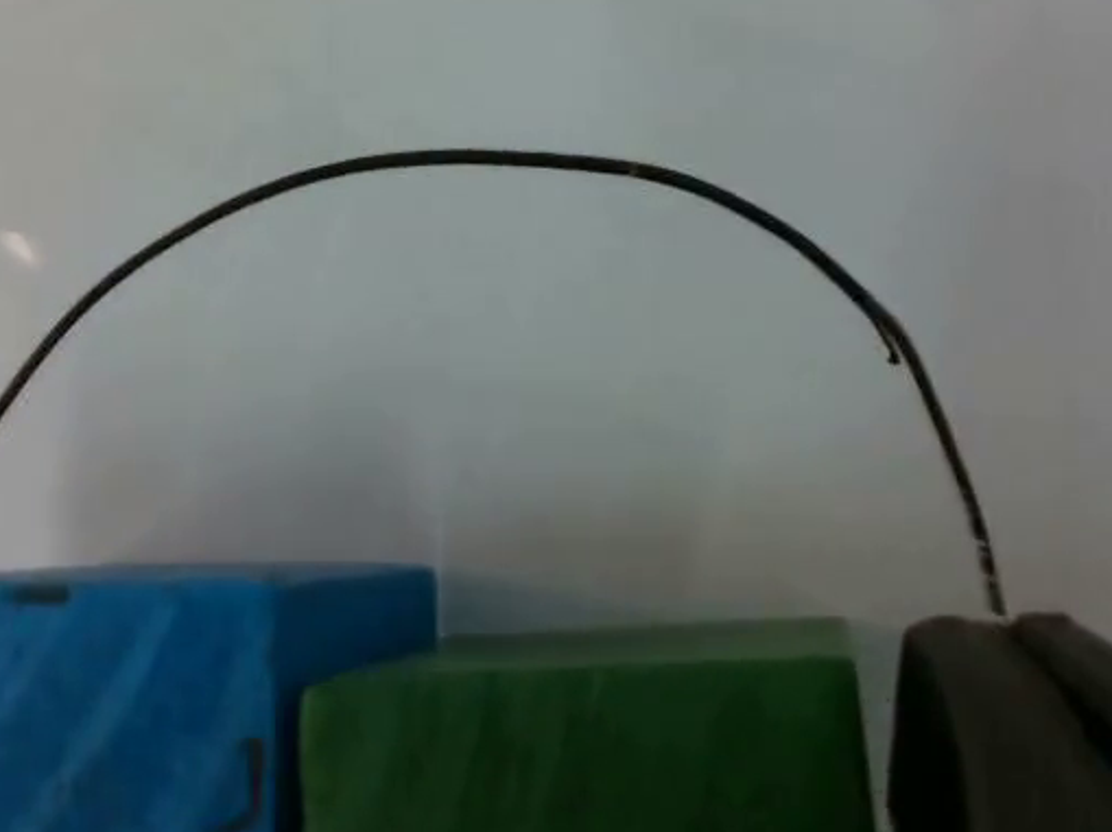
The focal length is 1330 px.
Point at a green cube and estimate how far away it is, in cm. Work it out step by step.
Position in the image: (715, 732)
Opposite edges: (302, 731), (861, 731)
Apparent size = 861 - 302 = 559 px
Real size ≈ 4.8 cm
Depth = focal length × real size / apparent size = 1330 × 4.8 / 559 = 11.4 cm
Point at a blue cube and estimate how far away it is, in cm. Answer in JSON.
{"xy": [75, 706], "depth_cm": 12.5}
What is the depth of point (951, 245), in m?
0.161
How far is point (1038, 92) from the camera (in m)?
0.161
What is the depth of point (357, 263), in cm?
18.0
